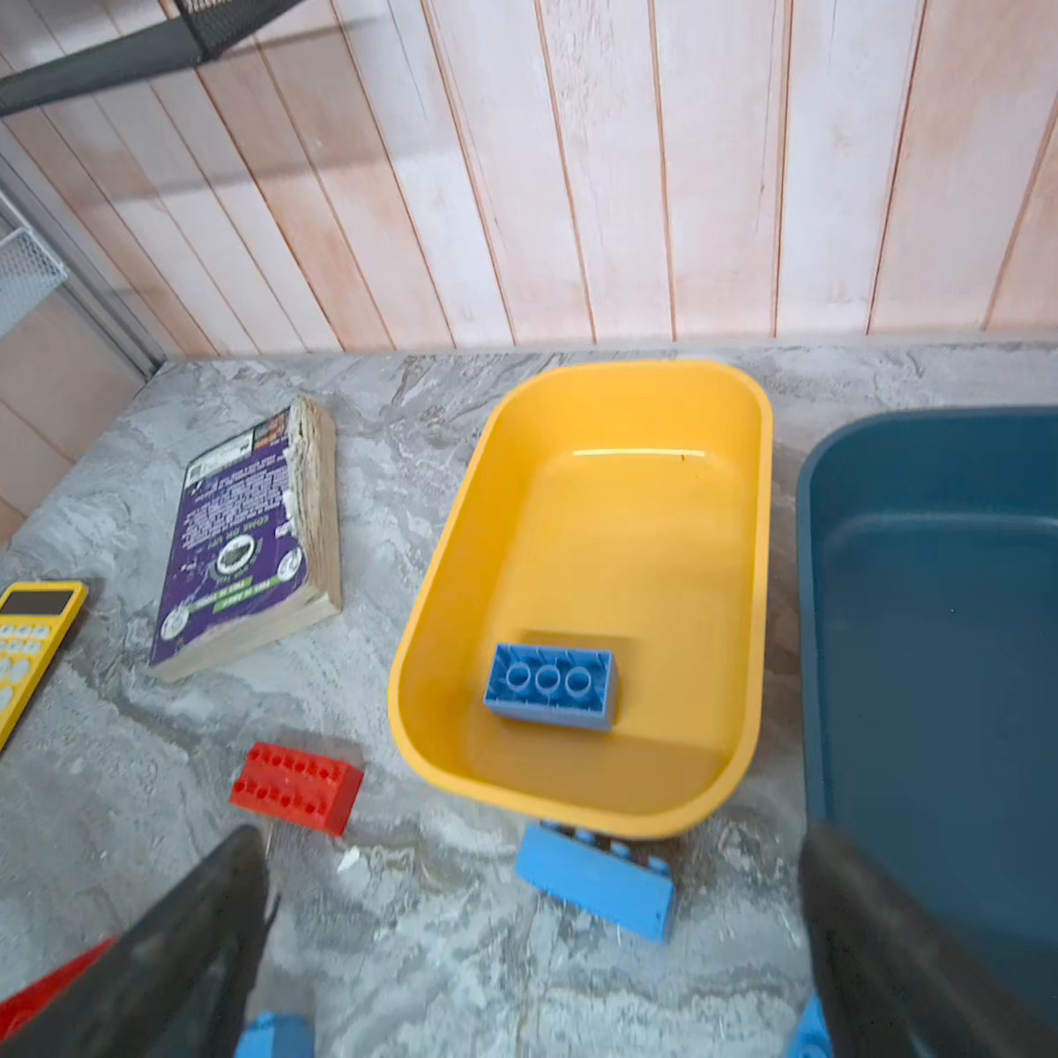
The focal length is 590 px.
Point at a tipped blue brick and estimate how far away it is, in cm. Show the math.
Location: (596, 884)
Opposite edges: (521, 844), (671, 907)
Size in pixels = √((671 - 521)² + (907 - 844)²) = 163 px
True size ≈ 6.3 cm
Distance = focal length · true size / size in pixels = 590 · 6.3 / 163 = 22.8 cm
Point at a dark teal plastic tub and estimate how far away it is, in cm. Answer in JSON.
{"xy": [1009, 659], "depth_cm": 26.8}
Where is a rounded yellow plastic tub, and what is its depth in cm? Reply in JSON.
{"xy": [449, 549], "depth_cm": 31.5}
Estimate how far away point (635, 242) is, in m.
0.449
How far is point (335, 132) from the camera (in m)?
0.461
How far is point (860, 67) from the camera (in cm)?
33.5
